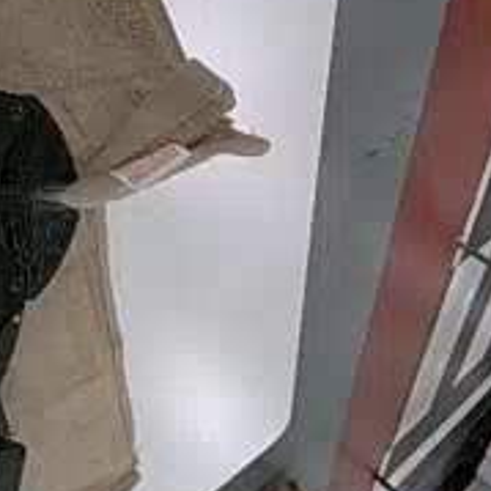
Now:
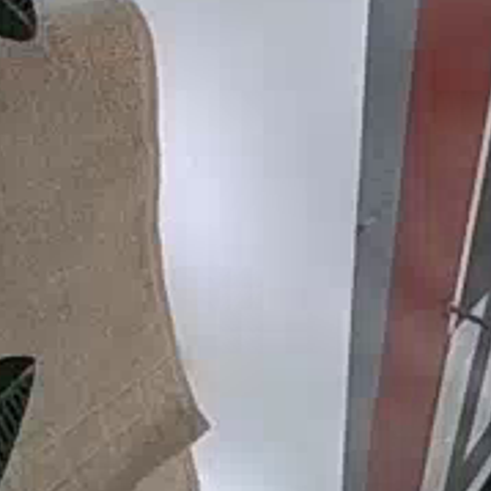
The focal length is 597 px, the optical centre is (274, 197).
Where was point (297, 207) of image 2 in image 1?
[251, 103]
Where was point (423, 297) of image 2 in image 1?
[431, 228]
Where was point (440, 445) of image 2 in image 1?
[431, 369]
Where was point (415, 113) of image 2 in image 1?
[448, 39]
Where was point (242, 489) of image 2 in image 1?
[183, 369]
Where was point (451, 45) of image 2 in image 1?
out of view
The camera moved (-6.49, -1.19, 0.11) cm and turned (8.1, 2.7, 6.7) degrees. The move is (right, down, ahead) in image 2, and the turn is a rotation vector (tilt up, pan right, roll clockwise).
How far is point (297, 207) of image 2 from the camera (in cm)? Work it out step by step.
Match in image 1: (251, 103)
Lens distortion: small
Without the rotation = (251, 103) rotated by (-8.1, -2.7, -6.7) degrees = (217, 193)
Disparity in x = 217 - 297 = -80 px
Pixels from centre = 217 - 274 = -57 px
Depth = (focal length * move right - pixels from centre * move ahead) / disparity = (597 * (-6.49) - (-57) * 0.11) / (-80) = (-3874.53 - (-6.27)) / (-80) = -3868.26 / (-80) = 48.4 cm
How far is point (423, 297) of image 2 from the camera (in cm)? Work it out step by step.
Match in image 1: (431, 228)
Lens distortion: small
Without the rotation = (431, 228) rotated by (-8.1, -2.7, -6.7) degrees = (411, 296)
Disparity in x = 411 - 423 = -12 px
Pixels from centre = 411 - 274 = 137 px
Depth = (focal length * move right - pixels from centre * move ahead) / disparity = (597 * (-6.49) - 137 * 0.11) / (-12) = (-3874.53 - 15.07) / (-12) = -3889.6 / (-12) = 324.1 cm
